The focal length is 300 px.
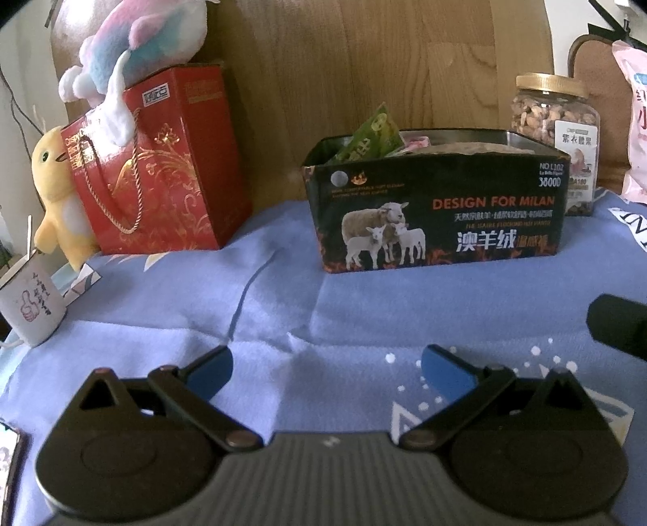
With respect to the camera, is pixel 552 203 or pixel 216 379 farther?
pixel 552 203

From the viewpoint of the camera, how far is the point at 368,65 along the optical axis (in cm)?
28.0

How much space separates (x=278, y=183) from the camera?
37.2 cm

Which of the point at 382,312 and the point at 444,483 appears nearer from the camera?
the point at 444,483

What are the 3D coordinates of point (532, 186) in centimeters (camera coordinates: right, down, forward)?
(14.2, -6.4, 17.1)

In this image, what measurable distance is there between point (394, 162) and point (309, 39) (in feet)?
0.748

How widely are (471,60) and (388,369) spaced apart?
344 millimetres

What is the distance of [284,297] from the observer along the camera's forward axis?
0.207m

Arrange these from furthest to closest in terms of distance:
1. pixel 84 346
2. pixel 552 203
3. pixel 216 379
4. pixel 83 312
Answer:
1. pixel 83 312
2. pixel 84 346
3. pixel 552 203
4. pixel 216 379

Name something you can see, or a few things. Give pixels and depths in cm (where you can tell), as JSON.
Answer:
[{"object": "yellow duck plush", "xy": [60, 194]}, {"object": "green snack packet", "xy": [374, 136], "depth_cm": 24.4}, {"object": "white mug", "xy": [30, 304]}, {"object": "red gift bag", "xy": [161, 162], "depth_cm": 24.6}, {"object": "pastel plush", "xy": [141, 45]}, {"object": "wooden headboard", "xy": [344, 61], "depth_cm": 27.9}]

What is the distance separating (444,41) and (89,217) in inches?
19.12

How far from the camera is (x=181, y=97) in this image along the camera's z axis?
0.697 feet

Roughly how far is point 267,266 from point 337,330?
0.094 metres

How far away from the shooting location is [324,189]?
191 mm

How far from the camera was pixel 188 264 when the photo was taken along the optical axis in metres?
0.265

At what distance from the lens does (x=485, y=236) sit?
0.648ft

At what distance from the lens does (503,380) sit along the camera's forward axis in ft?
0.261

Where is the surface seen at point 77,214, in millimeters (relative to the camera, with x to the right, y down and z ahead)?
(-349, -87, 297)
